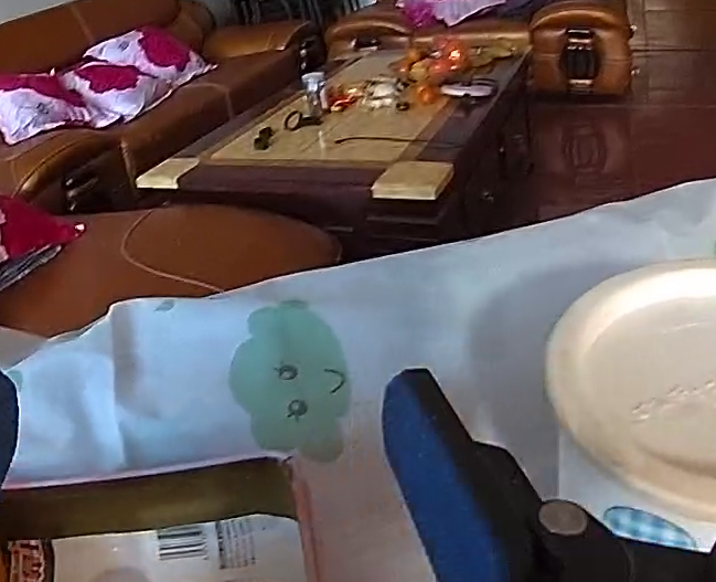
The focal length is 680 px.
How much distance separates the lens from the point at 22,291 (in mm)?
1279

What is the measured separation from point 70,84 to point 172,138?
48.2 centimetres

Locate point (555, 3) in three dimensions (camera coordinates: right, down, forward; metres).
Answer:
(1.010, -1.315, 2.965)

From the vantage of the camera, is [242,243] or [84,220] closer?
[242,243]

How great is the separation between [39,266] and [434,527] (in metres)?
1.442

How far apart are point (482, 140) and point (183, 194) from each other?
2.498 ft

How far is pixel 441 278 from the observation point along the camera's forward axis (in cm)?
27.6

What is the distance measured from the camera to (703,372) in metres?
0.160

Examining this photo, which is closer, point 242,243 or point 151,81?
point 242,243

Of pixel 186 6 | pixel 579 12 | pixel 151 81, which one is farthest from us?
pixel 186 6

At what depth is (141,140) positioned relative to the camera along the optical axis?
7.356 feet

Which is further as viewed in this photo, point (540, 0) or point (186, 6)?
point (186, 6)

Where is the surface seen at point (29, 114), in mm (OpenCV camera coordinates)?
(-1125, -604, 2085)

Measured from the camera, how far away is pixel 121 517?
0.744ft

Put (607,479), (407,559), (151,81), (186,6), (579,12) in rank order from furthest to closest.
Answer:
(186,6)
(579,12)
(151,81)
(407,559)
(607,479)

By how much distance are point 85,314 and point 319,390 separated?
3.450 ft

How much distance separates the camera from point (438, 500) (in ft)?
0.313

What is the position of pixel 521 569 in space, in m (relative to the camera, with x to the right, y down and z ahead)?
(0.021, 0.034, 0.076)

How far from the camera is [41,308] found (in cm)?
121.4

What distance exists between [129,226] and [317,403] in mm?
1336

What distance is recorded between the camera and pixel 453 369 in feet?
0.836

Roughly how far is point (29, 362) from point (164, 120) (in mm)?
2297

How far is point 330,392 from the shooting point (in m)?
0.254
